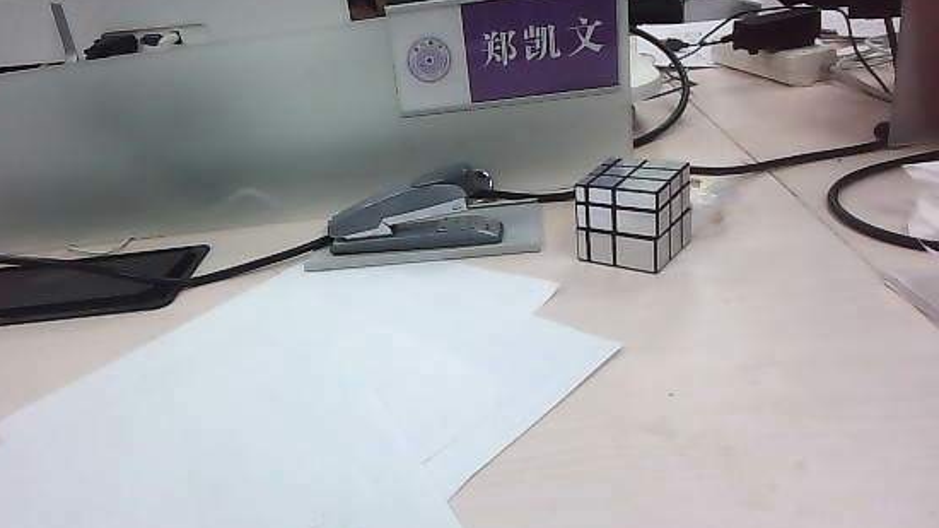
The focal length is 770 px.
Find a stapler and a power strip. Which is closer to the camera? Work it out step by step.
Stapler: at (424, 212), depth ≈ 59.6 cm
Power strip: at (796, 67), depth ≈ 83.7 cm
Depths: 59.6 < 83.7
Closer to the camera: stapler
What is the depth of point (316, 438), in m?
0.405
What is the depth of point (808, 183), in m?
0.602
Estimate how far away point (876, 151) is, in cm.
65.0
